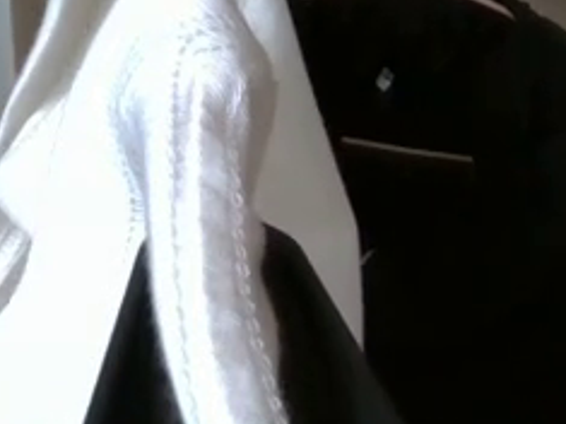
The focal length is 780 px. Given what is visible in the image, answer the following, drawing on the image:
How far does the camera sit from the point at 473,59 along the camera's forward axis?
24.00 inches

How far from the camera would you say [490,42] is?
0.599 m

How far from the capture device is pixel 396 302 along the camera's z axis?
69.4 centimetres

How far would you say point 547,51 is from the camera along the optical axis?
23.45 inches

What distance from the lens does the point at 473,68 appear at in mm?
613

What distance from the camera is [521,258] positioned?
659 mm

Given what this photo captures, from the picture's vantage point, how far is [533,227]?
64.6 cm

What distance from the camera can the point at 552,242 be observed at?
0.649m
